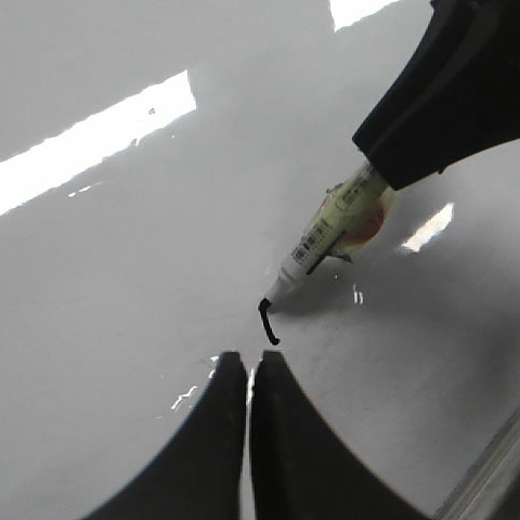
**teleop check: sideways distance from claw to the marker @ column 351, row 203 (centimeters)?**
Right: 4.5 centimeters.

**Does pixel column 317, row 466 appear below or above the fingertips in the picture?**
Below.

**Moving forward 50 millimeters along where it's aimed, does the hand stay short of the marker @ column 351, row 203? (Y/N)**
Y.

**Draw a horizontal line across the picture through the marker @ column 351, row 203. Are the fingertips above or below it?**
Below.

